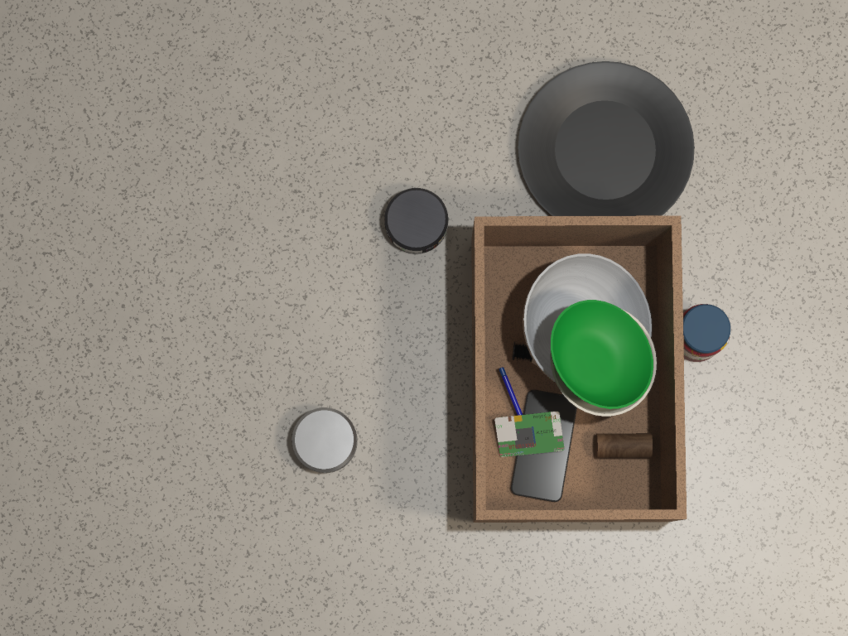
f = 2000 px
**Question:** Using depth, how far is the spot at pixel 544,124 from the can @ 325,440?
**Answer:** 0.52 m

**Question:** If I'm looking through this camera, how far away is the card @ 529,434?
**Answer:** 2.64 m

**Question:** Tell me the distance from the viewpoint to the bowl @ 601,354.
**Answer:** 2.55 m

**Question:** depth from camera for the jar @ 705,332
**Answer:** 2.57 m

**Question:** Work out how far the can @ 325,440 is from the camera's viewpoint.
**Answer:** 2.62 m

**Question:** Depth of the spot at pixel 379,461 from the viewer?
**Answer:** 2.65 m

**Question:** At what distance from the camera does the spot at pixel 544,124 appear?
**Answer:** 2.70 m

**Question:** For this image, is the spot at pixel 831,125 less than 6.6 m away from the camera? Yes or no?
**Answer:** yes

